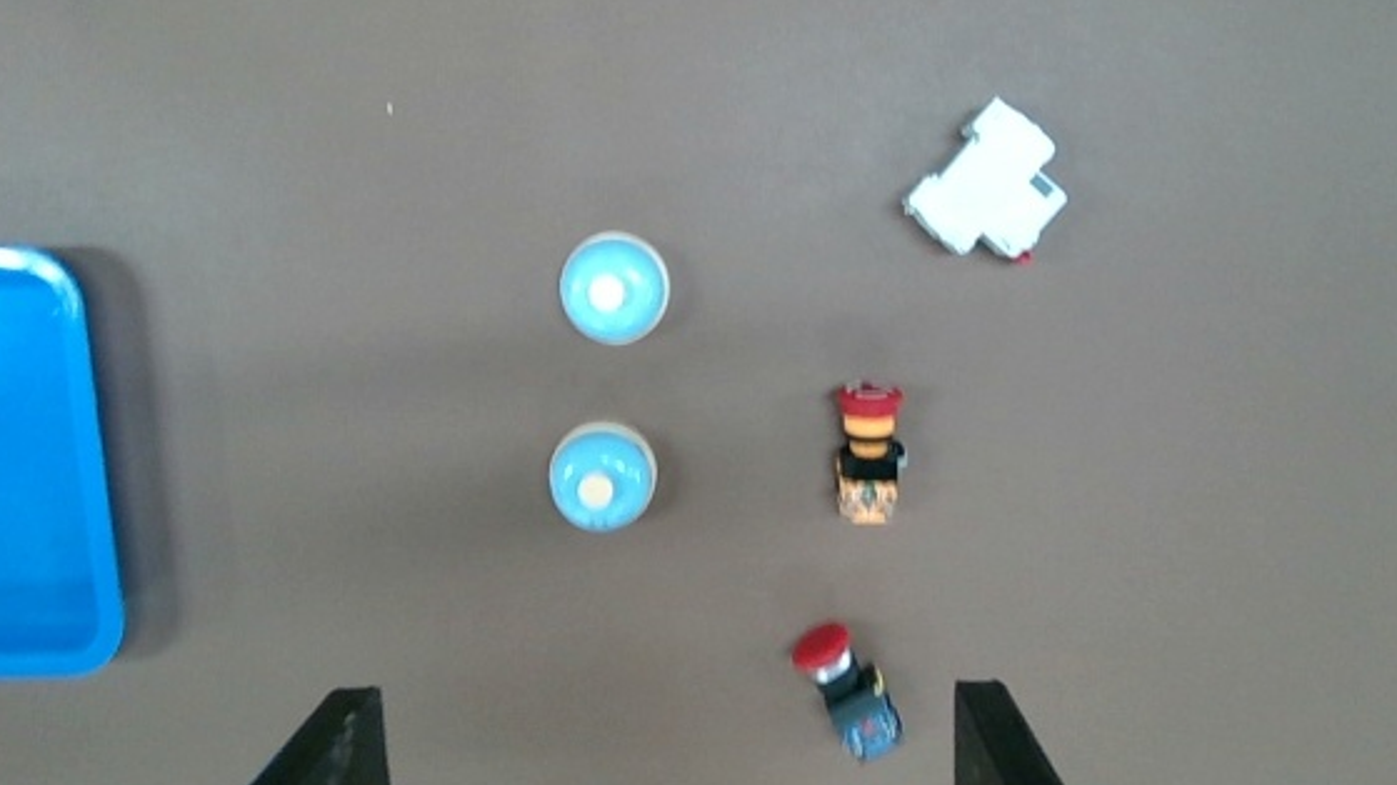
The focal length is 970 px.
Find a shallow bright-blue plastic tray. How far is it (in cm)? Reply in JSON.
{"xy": [23, 583], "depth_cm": 61.3}
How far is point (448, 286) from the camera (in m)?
0.58
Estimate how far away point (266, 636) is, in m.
0.62
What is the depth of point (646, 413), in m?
0.59
